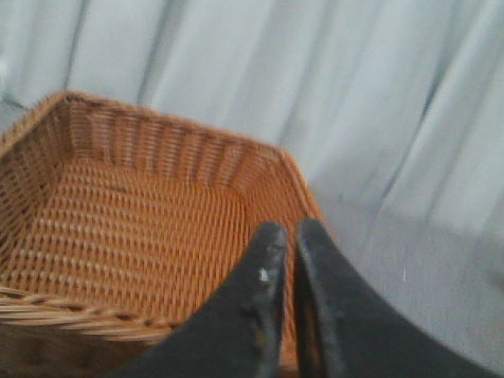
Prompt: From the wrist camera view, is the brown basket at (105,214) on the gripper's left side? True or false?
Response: true

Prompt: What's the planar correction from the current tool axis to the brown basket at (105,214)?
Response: left 14.1 cm; down 13.3 cm

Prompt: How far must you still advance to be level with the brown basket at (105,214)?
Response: 27.1 cm

